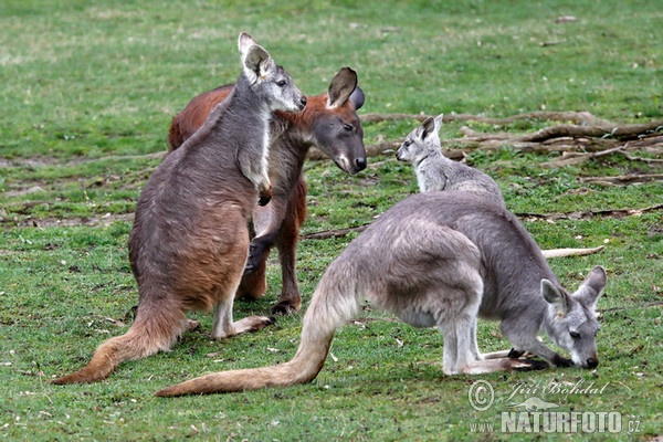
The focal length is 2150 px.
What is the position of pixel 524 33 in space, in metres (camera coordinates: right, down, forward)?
(3.62, -3.51, 40.25)

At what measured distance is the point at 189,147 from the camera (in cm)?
1709

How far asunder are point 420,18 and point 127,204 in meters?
20.1

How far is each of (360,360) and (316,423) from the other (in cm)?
306

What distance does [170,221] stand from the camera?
637 inches

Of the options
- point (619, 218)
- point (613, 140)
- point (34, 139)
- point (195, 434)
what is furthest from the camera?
point (34, 139)

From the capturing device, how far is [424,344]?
15.4m

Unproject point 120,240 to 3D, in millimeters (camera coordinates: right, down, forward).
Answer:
(-2258, 207, 23016)

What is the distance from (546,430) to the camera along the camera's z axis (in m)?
11.1

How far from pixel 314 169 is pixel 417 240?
46.5 ft

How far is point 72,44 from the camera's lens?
42594 mm

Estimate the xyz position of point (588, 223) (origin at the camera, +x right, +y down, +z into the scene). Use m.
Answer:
(2.50, 0.03, 20.91)

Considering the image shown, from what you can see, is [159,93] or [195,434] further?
[159,93]

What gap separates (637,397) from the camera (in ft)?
38.7

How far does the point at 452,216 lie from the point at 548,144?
1284 cm

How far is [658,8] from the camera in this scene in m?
44.1

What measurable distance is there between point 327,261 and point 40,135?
12676 millimetres

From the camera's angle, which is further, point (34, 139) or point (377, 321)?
point (34, 139)

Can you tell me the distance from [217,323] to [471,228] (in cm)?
377

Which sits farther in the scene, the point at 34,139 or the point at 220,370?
the point at 34,139

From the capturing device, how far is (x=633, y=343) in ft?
45.6

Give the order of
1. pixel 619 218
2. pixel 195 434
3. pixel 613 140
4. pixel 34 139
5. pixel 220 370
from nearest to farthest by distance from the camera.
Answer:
pixel 195 434 → pixel 220 370 → pixel 619 218 → pixel 613 140 → pixel 34 139

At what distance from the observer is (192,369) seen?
1509 centimetres
